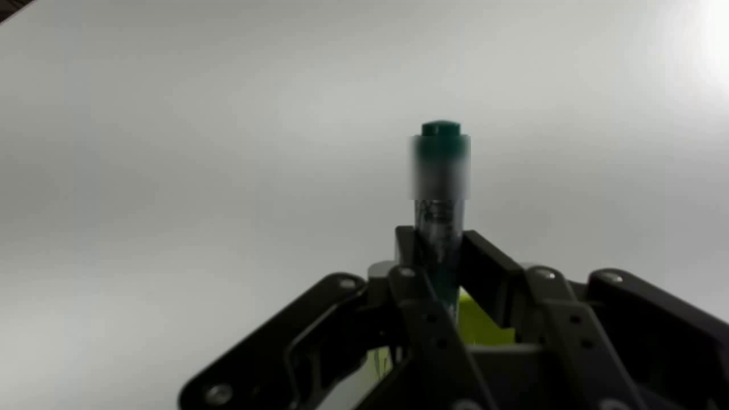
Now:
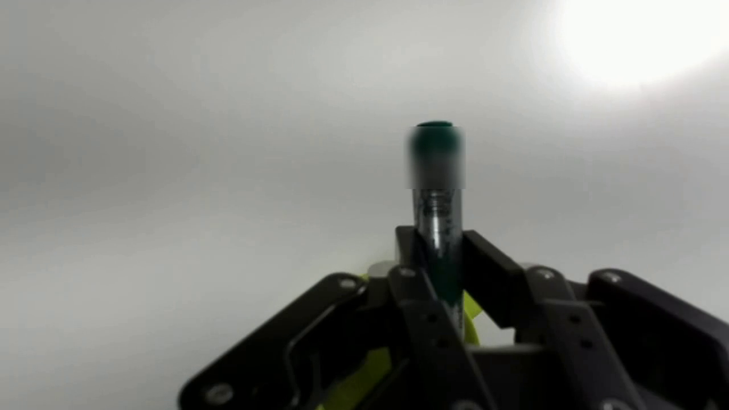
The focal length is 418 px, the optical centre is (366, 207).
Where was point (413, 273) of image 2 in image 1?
on the gripper
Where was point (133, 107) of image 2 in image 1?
[270, 105]
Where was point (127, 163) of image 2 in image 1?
[261, 154]
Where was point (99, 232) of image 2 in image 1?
[236, 210]
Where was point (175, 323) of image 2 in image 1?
[286, 294]
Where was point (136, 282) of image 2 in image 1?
[260, 256]
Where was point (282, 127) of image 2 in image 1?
[393, 132]
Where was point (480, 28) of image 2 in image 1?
[609, 37]
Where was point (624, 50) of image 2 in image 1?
out of view
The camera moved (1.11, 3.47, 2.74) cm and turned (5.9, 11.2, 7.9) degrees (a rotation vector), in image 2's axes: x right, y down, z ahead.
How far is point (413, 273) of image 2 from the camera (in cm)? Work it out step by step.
Same point in image 1: it moves with the camera, so can't triangulate
Estimated depth ≈ 12.7 cm
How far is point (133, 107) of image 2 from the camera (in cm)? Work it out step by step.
Same point in image 1: (270, 105)
Lens distortion: small
Corrected for the turn = (270, 105) rotated by (-5.9, -11.2, -7.9) degrees = (170, 165)
Disparity in y = 165 − 107 = 58 px
Pixels from centre = 165 − 207 = -42 px
Depth = (focal length × move down − pixels from centre × move ahead) ÷ disparity = (418 × 3.47 − (-42) × 2.74) ÷ 58 = (1450.46 − (-115.08)) ÷ 58 = 1565.54 ÷ 58 = 27.0 cm
